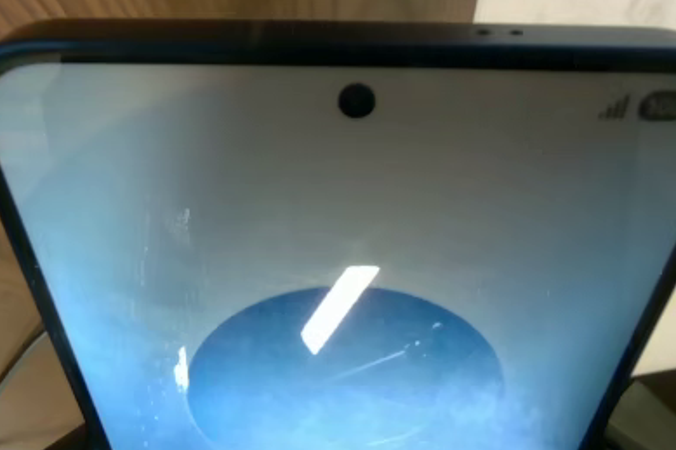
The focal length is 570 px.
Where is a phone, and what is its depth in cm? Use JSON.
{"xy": [353, 219], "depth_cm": 6.0}
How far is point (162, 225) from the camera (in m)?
0.061
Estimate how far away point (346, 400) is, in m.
0.074
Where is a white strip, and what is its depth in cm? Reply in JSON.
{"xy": [357, 277], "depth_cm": 6.4}
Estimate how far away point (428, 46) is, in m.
0.050
